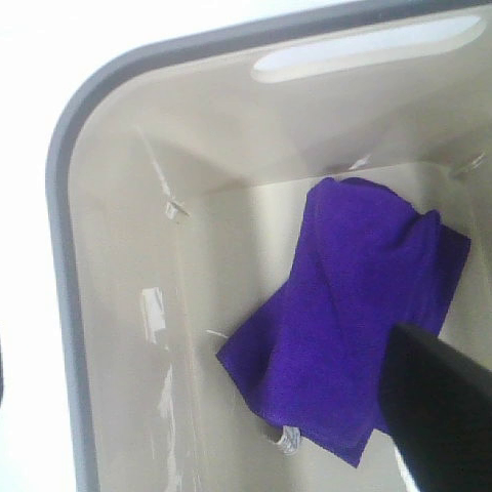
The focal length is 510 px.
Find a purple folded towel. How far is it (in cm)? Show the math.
Location: (346, 309)
Edges: (283, 425), (405, 200)
Apparent span = sqrt((405 - 283)^2 + (425 - 200)^2) = 256 px
True span ≈ 16.6 cm
Distance = focal length * true span / apparent span = 510 * 16.6 / 256 = 33.1 cm
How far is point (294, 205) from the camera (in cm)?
36.4
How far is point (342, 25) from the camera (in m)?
0.182
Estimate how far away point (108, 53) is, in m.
0.403
